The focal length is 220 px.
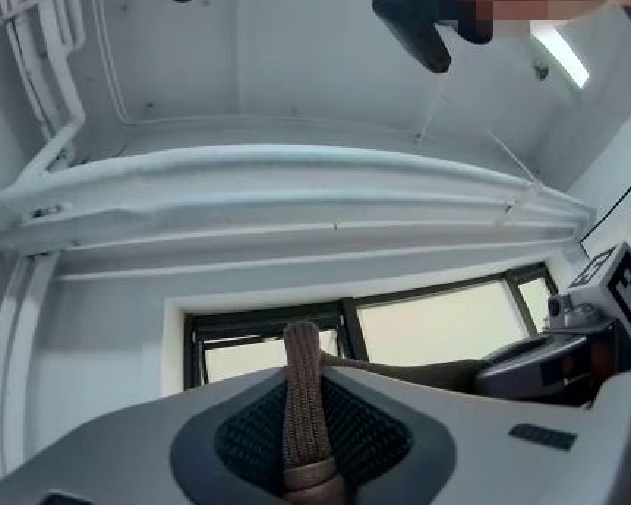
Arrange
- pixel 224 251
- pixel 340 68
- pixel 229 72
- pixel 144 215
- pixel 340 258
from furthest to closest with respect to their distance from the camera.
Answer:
pixel 340 68 > pixel 229 72 > pixel 340 258 > pixel 224 251 > pixel 144 215

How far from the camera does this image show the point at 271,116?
1601mm

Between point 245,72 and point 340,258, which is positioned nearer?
point 340,258

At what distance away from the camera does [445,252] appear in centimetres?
134.6

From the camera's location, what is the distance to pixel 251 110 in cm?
166.2

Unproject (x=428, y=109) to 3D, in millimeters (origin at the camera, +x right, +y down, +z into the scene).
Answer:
(1082, -1379, 1802)

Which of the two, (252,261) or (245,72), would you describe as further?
(245,72)

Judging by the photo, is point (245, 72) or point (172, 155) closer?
point (172, 155)

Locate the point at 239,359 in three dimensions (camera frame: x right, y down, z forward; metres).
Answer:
(-0.454, 0.641, 1.195)

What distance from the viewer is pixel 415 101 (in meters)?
1.805

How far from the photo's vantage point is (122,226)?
0.701 metres

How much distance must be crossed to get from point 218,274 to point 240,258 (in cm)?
13.6

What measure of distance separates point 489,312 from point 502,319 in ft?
0.568

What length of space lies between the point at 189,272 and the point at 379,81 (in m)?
2.090

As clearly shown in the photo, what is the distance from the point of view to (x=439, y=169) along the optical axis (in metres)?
0.853

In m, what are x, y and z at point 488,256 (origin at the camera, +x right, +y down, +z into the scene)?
(1.280, 0.021, 1.414)

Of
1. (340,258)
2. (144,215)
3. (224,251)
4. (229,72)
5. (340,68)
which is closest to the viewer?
(144,215)

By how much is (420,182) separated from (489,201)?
0.701m

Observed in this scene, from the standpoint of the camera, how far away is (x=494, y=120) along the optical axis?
200.1 centimetres

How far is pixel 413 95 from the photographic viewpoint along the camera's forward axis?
1.758 meters

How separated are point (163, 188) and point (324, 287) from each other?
829 mm

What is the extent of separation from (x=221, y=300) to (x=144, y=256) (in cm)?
48.7

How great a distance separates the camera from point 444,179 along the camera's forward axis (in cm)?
87.7
